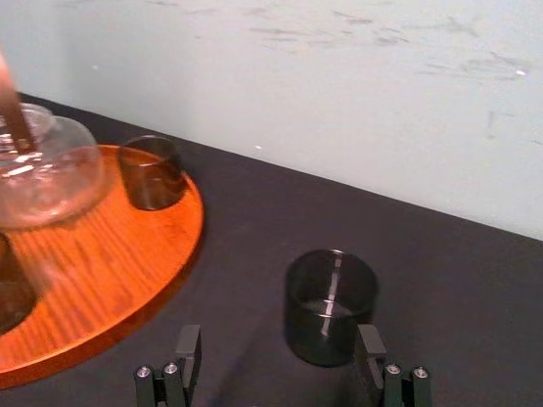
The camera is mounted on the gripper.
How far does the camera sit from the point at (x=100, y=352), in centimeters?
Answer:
About 28.0 centimeters
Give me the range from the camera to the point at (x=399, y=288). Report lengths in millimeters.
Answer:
About 338 millimeters
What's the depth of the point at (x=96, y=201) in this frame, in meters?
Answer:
About 0.433 meters
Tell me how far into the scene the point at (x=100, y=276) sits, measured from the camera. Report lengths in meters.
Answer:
About 0.339 meters
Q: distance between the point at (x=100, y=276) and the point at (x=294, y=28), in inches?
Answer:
About 12.6 inches
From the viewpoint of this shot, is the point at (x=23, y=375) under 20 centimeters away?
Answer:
No
